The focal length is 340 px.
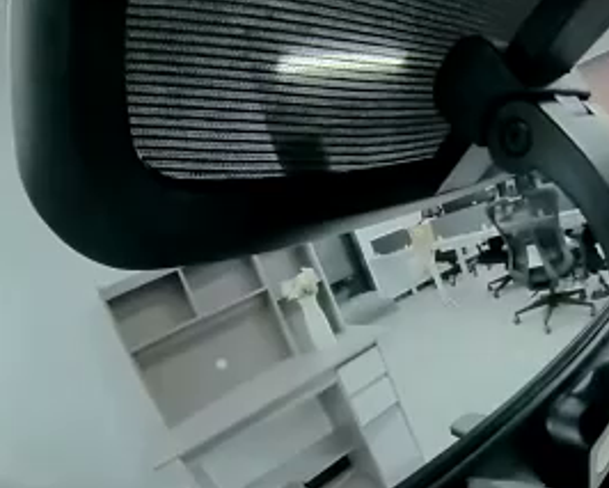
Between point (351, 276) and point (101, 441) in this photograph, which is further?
point (351, 276)

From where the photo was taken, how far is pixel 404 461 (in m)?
1.282

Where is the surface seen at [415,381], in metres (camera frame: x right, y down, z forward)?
(0.745, 0.943, 2.162)

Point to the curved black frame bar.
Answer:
(582, 358)

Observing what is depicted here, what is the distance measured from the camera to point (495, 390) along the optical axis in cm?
161.8

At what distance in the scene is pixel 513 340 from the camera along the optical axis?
2078 millimetres

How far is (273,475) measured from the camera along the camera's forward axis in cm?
133.8

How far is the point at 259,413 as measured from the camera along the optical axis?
1065 millimetres

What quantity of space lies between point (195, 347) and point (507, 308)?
8.627 ft

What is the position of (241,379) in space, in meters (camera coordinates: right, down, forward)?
(-0.296, 0.581, 1.474)

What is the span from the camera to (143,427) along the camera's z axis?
122.7 cm

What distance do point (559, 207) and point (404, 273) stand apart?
121.28 inches

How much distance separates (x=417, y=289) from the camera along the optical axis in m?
4.790

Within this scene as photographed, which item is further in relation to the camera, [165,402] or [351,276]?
[351,276]

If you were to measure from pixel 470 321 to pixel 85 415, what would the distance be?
2845 millimetres

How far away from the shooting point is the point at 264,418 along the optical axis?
1072mm

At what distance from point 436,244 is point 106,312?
3.224 metres

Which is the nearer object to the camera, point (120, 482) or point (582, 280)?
point (120, 482)
